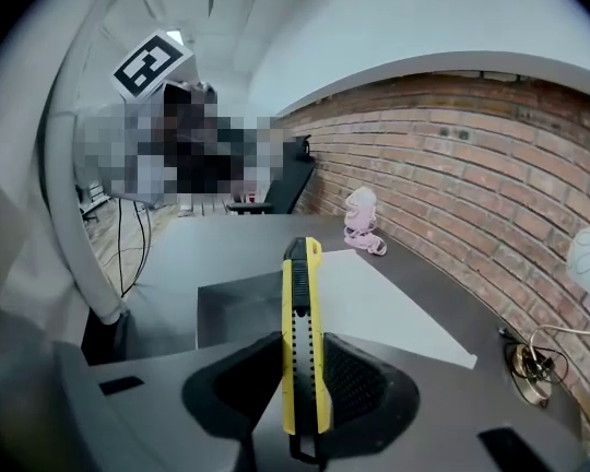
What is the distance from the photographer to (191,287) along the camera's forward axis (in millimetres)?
261

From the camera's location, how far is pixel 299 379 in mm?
87

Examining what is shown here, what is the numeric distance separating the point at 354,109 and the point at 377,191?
49.7 centimetres

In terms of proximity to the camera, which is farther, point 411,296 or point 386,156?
point 386,156

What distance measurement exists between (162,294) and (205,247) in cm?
16.5

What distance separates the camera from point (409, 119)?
1.633 feet

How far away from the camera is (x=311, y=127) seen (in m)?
1.162

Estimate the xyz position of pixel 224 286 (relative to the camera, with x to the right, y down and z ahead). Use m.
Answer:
(-0.096, 0.067, 0.208)

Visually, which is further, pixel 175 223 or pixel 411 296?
pixel 175 223

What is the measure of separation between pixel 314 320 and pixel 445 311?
0.376 m

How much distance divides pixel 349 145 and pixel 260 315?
3.030ft

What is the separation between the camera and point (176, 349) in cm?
16.0

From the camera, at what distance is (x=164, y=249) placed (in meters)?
0.346

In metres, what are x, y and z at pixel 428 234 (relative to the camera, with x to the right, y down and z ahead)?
(0.465, -0.015, 0.475)

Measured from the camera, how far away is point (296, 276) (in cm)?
12.7

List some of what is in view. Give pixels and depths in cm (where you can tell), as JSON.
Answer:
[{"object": "box", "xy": [386, 305]}, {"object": "knife", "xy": [298, 288], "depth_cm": 12.1}]

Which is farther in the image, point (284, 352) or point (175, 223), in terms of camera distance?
point (175, 223)

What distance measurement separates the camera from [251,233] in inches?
18.88
